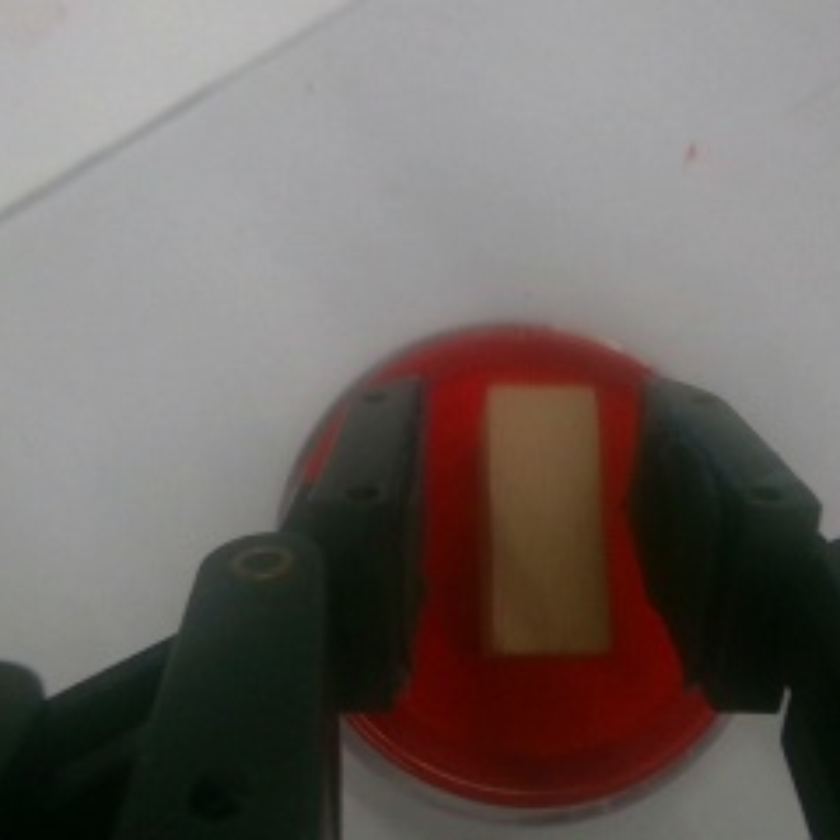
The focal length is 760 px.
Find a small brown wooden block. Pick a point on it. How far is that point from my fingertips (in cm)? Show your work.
Where the fingertips would meet: pixel (531, 464), depth ~ 11.2 cm
Small brown wooden block: pixel (547, 614), depth ~ 9.4 cm
Ahead = object depth - fingertip depth = 9.4 - 11.2 = -1.8 cm
Right of the fingertips ~ 0.1 cm
Down from the fingertips ~ 1.7 cm
Straight-line distance = sqrt(ahead**2 + right**2 + down**2) = sqrt((-1.8)**2 + 0.1**2 + 1.7**2) = 2.5 cm
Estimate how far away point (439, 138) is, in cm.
16.0
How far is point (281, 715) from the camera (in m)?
0.054
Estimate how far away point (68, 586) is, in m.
0.127
